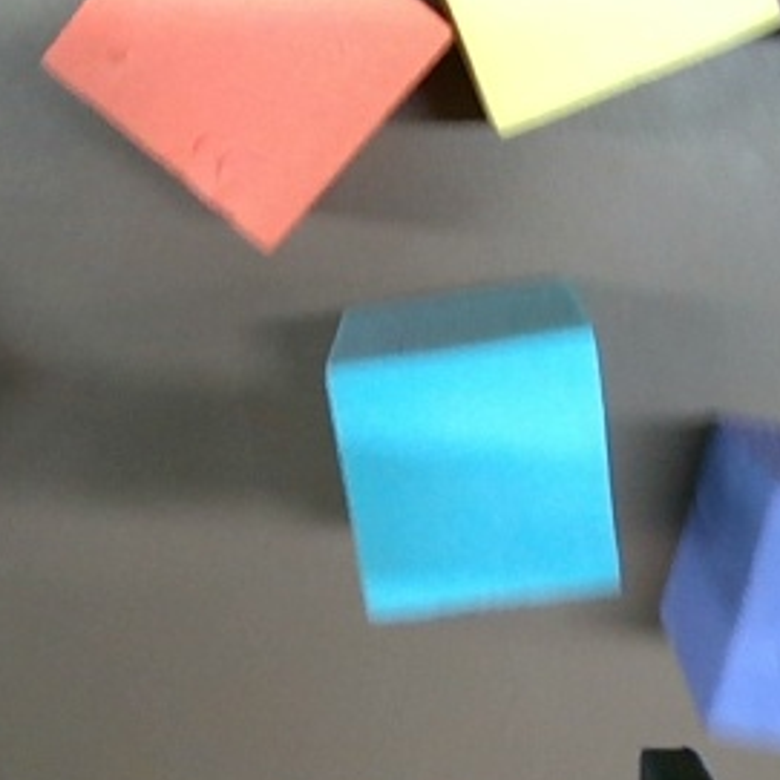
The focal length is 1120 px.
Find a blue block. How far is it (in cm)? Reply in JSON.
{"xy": [470, 407], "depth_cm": 24.5}
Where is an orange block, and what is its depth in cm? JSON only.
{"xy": [240, 41], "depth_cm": 22.8}
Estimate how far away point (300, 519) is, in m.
0.319
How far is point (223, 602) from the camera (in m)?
0.328
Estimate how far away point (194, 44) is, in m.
0.229
